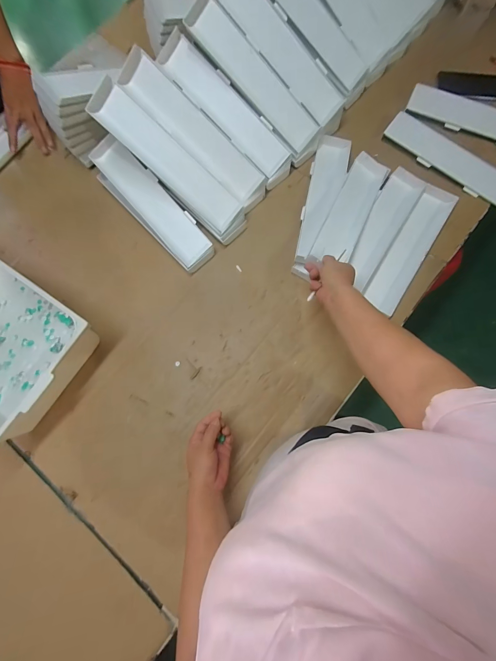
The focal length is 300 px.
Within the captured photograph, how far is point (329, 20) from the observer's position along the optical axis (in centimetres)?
68.6

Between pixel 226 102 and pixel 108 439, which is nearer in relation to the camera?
pixel 108 439

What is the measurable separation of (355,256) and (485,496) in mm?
543

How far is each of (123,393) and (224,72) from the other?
70.8cm

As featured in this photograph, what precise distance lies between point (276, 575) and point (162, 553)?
434 millimetres

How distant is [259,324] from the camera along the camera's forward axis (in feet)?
2.114

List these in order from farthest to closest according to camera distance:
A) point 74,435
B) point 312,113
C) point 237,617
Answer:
point 312,113
point 74,435
point 237,617

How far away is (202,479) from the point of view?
0.466 metres

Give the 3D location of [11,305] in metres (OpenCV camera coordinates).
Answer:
(-0.522, -0.056, 0.661)

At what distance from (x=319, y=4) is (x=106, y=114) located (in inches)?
21.53

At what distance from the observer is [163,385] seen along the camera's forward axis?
2.013 feet

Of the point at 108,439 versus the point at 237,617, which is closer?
the point at 237,617

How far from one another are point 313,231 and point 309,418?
39.1cm

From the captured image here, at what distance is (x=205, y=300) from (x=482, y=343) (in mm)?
1354

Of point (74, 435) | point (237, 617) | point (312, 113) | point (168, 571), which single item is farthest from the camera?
point (312, 113)

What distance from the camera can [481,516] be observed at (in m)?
0.158

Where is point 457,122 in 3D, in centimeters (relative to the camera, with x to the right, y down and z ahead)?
(50.3, -50.0, 72.0)

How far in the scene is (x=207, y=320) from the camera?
2.102 ft

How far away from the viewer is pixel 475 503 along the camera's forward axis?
0.539 feet

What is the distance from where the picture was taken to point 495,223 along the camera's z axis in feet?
4.432

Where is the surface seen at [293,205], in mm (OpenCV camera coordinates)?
(108, -297, 709)

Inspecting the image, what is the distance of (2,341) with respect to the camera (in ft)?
2.104

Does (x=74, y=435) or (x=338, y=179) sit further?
(x=338, y=179)
